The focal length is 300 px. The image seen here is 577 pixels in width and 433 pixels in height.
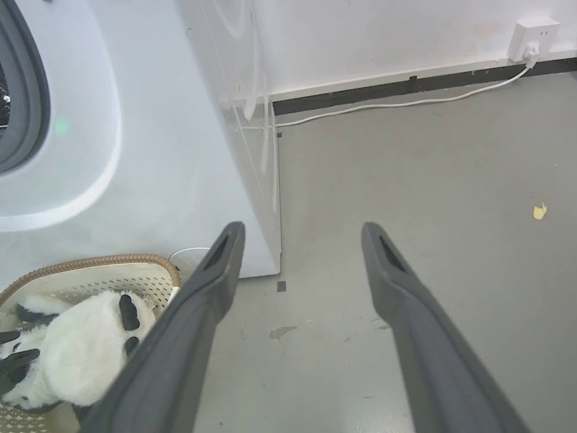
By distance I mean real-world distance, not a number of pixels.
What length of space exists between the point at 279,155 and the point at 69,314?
0.556 m

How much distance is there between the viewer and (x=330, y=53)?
2.425ft

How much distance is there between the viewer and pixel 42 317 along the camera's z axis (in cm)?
45.5

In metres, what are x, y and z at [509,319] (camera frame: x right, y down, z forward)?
(0.368, 0.170, 0.461)

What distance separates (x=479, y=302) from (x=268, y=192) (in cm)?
41.8

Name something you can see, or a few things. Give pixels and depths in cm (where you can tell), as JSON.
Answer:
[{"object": "white cable", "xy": [392, 105]}, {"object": "washing machine", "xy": [152, 151], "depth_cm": 32.2}, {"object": "yellow scrap", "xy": [540, 211], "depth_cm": 56.7}, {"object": "wall socket", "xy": [534, 32], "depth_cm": 71.9}]

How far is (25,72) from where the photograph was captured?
27.7 centimetres

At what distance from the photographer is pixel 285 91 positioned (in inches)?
32.18

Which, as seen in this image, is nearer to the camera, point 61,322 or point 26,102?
point 26,102

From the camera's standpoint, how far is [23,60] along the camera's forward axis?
26.9cm

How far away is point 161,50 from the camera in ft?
0.821

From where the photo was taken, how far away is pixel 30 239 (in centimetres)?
42.5

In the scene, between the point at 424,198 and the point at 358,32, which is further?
the point at 358,32

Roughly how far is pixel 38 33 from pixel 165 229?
0.239 meters

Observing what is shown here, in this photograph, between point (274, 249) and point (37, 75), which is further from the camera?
point (274, 249)

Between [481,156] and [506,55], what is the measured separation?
1.006 feet

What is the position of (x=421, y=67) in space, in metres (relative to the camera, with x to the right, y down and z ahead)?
(0.337, -0.378, 0.760)

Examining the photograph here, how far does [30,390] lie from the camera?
382mm
